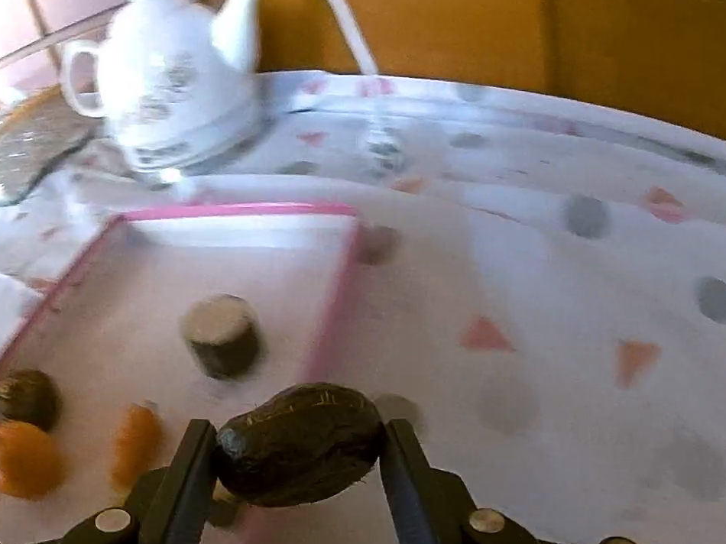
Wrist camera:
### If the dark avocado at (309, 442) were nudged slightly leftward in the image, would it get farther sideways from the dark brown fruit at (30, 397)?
no

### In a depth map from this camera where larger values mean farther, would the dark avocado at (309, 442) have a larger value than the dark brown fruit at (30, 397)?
no

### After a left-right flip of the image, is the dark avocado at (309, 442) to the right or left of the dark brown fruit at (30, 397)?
left

